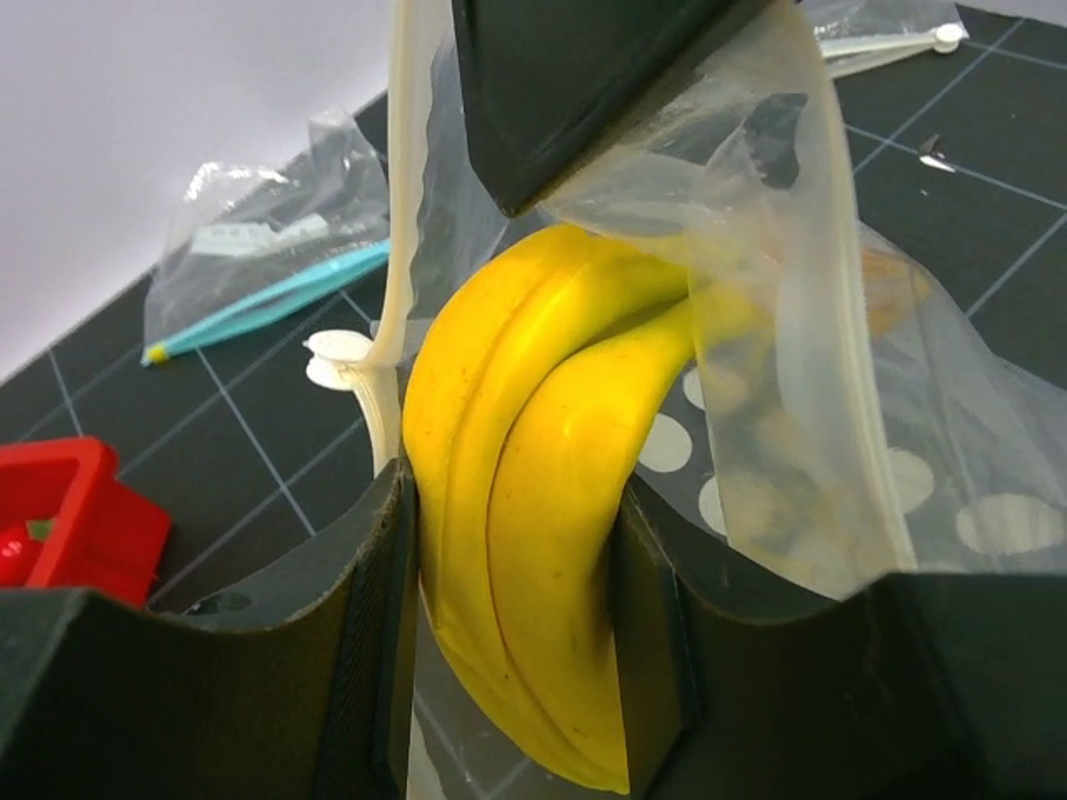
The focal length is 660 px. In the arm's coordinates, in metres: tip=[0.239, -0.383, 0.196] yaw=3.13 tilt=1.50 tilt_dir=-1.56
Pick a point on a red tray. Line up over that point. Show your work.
Red tray: pixel (105, 540)
Spot straight below the gripper: (520, 483)
Error right in the picture ≈ -0.273 m
Error up in the picture ≈ 0.072 m (measured in the arm's xy plane; from this camera angle, the point appears below the landing spot)
Picture right, in the arm's axes = (cos(yaw), sin(yaw)) = (cos(3.13), sin(3.13)) = (-1.000, 0.012)
Picture up, in the arm's axes = (-sin(yaw), cos(yaw)) = (-0.012, -1.000)
Move = error right * picture right + error up * picture up = -0.273 * (-1.000, 0.012) + 0.072 * (-0.012, -1.000) = (0.272, -0.075) m
Target = tip + move = (0.239, -0.383) + (0.272, -0.075) = (0.511, -0.458) m
Distance to move = sqrt(0.272^2 + (-0.075)^2) = 0.282 m
Lined up already (within 0.02 m)? 0.282 >= 0.02, so no
